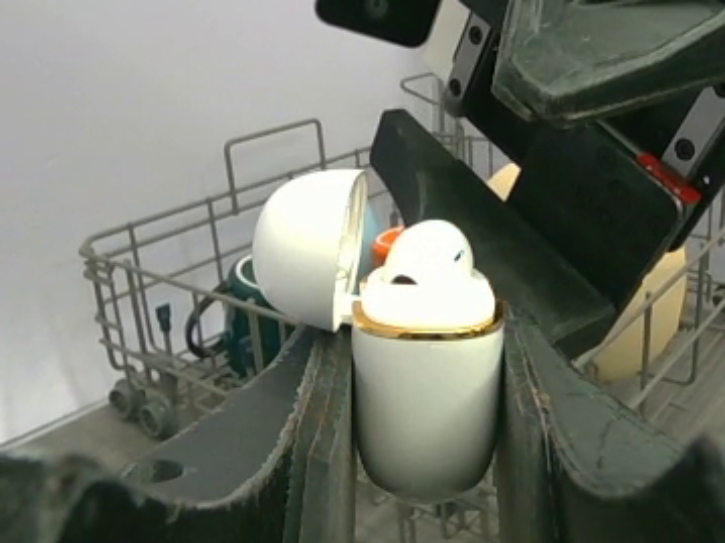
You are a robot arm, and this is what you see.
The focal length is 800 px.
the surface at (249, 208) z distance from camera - 845 mm
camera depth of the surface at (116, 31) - 707 mm
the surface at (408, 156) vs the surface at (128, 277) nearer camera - the surface at (408, 156)
